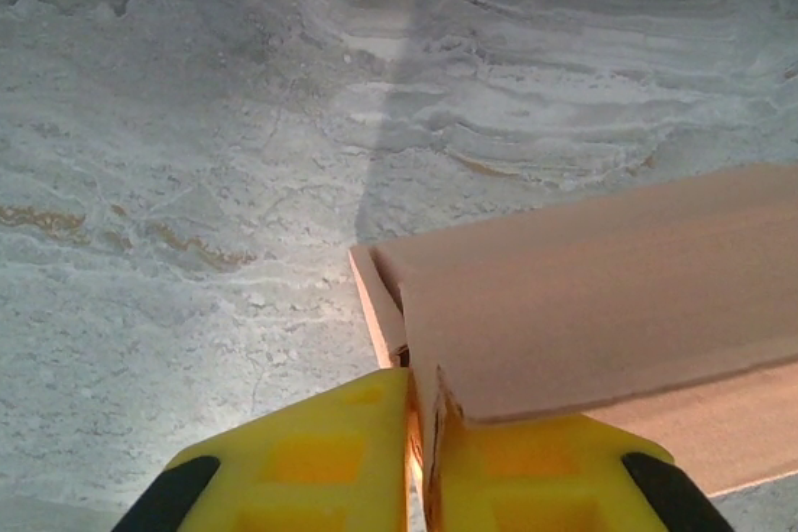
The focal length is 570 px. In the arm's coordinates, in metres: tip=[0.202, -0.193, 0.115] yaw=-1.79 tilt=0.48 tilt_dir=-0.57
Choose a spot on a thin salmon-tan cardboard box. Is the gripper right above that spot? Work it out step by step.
Thin salmon-tan cardboard box: at (687, 311)
Where the gripper would land: (366, 291)
Offset right in the picture ≈ 0.045 m
Offset up in the picture ≈ 0.014 m (as if seen from straight overhead; perspective puts the point's pixel below the landing spot)
Picture right, in the arm's axes = (cos(yaw), sin(yaw)) = (cos(-1.79), sin(-1.79)) = (-0.217, -0.976)
Picture up, in the arm's axes = (-sin(yaw), cos(yaw)) = (0.976, -0.217)
Move = offset right * picture right + offset up * picture up = 0.045 * (-0.217, -0.976) + 0.014 * (0.976, -0.217) = (0.004, -0.047) m
New position = tip + move = (0.202, -0.193) + (0.004, -0.047) = (0.206, -0.240) m
Length of the move = sqrt(0.004^2 + (-0.047)^2) = 0.047 m
Lined up (within 0.02 m)? 0.047 >= 0.02, so no
